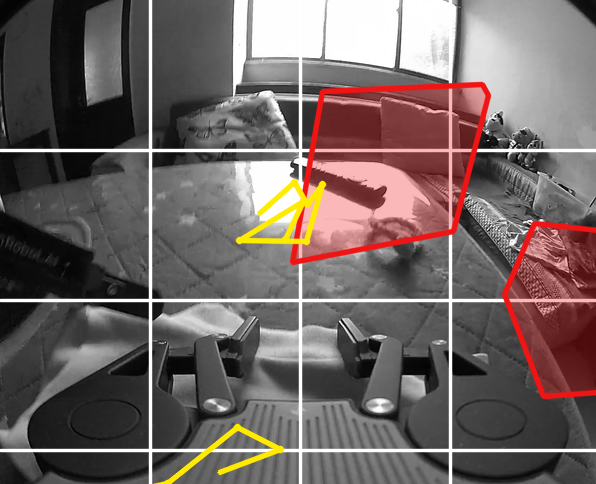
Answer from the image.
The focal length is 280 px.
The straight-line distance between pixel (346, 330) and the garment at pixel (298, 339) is 0.040m.
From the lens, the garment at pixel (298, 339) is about 0.146m away.
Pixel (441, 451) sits 0.038m from the camera.
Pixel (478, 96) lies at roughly 1.795m from the camera.
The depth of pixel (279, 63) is 1.947m.
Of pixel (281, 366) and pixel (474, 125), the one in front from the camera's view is pixel (281, 366).
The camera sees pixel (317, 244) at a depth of 0.267m.
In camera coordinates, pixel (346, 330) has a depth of 0.114m.
